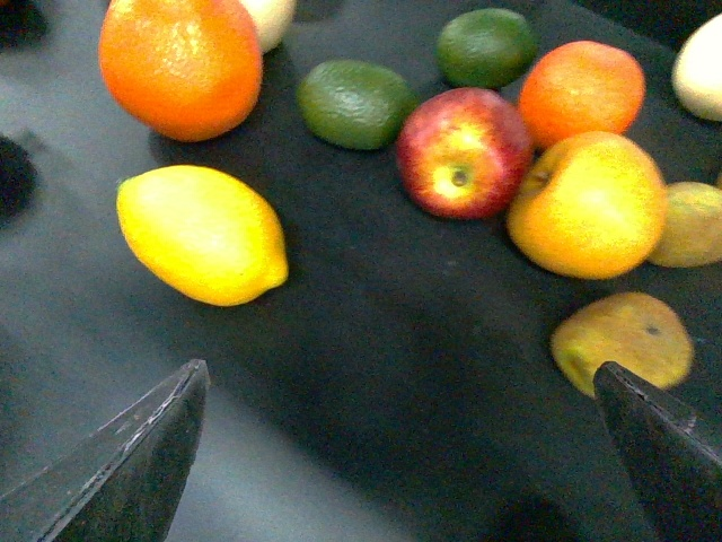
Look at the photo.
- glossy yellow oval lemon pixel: (204, 234)
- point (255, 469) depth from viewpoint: 20.5 centimetres
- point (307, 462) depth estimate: 20.9 centimetres
